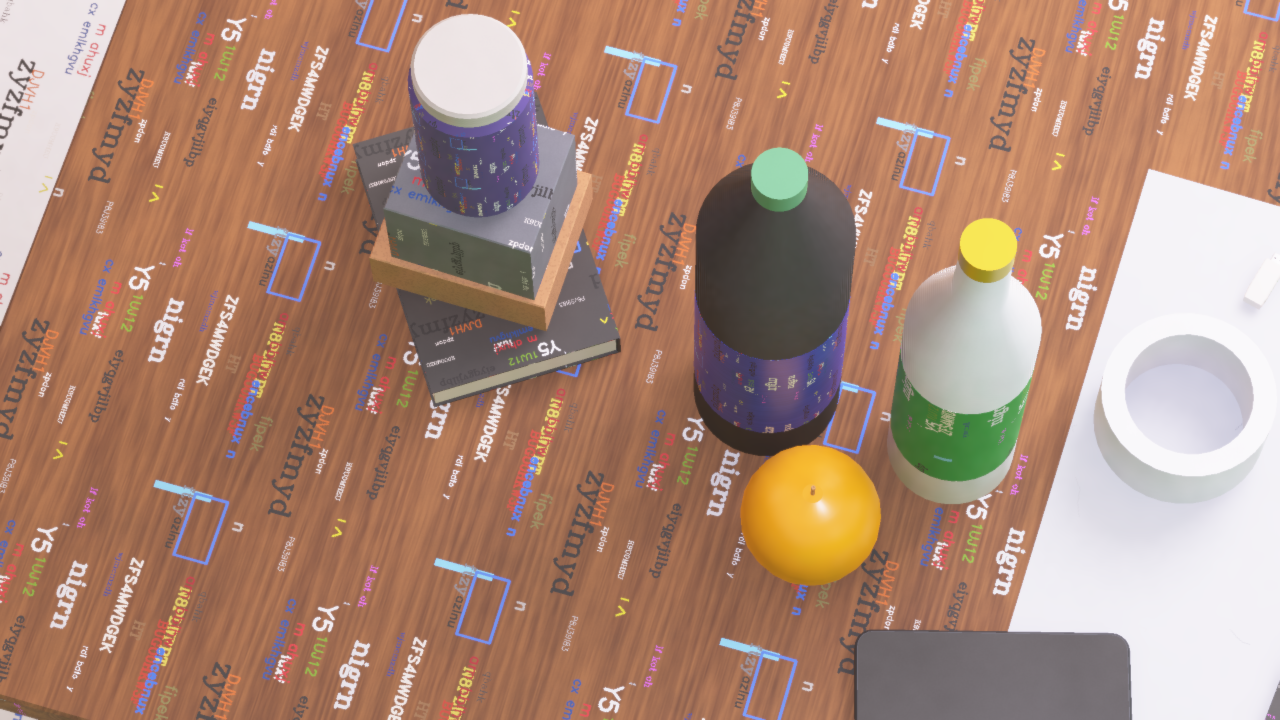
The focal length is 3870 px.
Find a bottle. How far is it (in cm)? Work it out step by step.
Position in the image: (964, 371)
Endpoints: (900, 350), (1032, 371)
Apparent span = sqrt((1032 - 900)^2 + (371 - 350)^2) = 134 px
Physical span: about 7.3 cm
Distance from the camera = focal length * physical span / apparent span = 3870 * 7.3 / 134 = 210.8 cm
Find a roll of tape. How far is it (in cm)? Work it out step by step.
Position in the image: (1209, 355)
Endpoints: (1154, 498), (1214, 318)
Apparent span = sqrt((1214 - 1154)^2 + (498 - 318)^2) = 190 px
Physical span: about 11.2 cm
Distance from the camera = focal length * physical span / apparent span = 3870 * 11.2 / 190 = 228.1 cm
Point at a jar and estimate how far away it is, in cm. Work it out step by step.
Position in the image: (474, 115)
Endpoints: (413, 120), (535, 110)
Apparent span = sqrt((535 - 413)^2 + (120 - 110)^2) = 122 px
Physical span: about 6.7 cm
Distance from the camera = focal length * physical span / apparent span = 3870 * 6.7 / 122 = 212.5 cm
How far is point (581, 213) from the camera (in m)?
2.322
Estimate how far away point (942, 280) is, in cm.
211.5
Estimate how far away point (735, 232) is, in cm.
207.9
